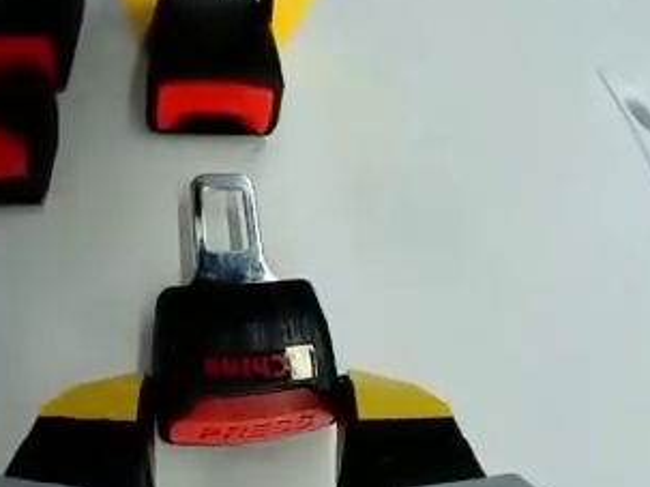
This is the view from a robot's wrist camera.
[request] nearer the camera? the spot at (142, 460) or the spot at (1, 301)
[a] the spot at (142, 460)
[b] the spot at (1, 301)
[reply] [a]
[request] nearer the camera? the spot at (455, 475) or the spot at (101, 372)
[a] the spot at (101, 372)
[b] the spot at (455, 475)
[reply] [b]
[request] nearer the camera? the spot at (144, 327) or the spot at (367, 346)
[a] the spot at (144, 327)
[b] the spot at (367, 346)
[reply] [a]
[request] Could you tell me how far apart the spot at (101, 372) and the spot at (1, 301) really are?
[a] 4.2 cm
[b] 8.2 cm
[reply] [a]
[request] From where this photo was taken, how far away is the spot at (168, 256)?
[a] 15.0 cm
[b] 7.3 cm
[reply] [a]
